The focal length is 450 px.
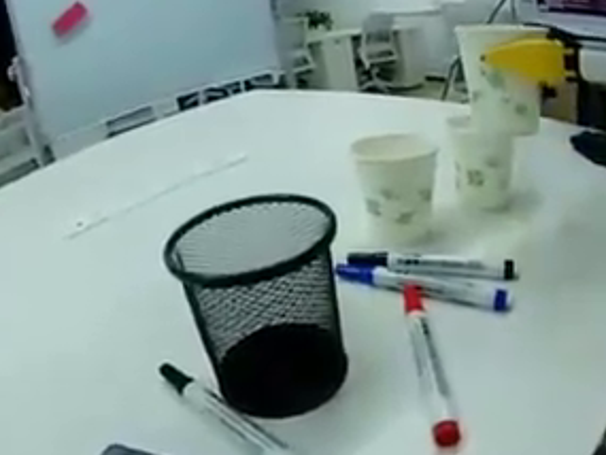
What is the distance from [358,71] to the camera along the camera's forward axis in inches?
173.63

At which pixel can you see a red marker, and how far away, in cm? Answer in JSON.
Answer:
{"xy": [428, 371], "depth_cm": 23.5}

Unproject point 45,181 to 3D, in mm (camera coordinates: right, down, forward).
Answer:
(-558, -118, 863)

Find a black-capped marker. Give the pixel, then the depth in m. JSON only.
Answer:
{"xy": [239, 428], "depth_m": 0.216}

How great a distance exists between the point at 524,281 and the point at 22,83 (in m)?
1.339

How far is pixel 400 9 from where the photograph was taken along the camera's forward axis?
4.607m

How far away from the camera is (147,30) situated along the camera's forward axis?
126.4 cm

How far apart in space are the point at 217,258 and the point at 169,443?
0.112 metres

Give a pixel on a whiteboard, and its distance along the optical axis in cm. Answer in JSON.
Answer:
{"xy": [147, 20], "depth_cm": 125.4}

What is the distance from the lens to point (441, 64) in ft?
14.693

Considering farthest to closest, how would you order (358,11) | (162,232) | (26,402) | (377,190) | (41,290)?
(358,11) > (162,232) > (41,290) > (377,190) > (26,402)

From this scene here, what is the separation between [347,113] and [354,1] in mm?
4879

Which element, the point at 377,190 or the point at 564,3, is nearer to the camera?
the point at 377,190

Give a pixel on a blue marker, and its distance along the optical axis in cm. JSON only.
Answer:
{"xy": [424, 288], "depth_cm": 31.1}

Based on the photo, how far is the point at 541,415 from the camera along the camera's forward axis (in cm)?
20.2

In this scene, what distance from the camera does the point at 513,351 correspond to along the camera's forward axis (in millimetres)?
250

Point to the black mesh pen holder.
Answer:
(260, 307)

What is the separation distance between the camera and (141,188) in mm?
651

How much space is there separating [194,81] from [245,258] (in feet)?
4.208

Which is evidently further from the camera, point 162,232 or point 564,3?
point 564,3

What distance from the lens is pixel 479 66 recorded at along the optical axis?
0.290 metres

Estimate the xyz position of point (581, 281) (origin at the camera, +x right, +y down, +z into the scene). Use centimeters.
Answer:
(21.6, 3.5, 29.8)
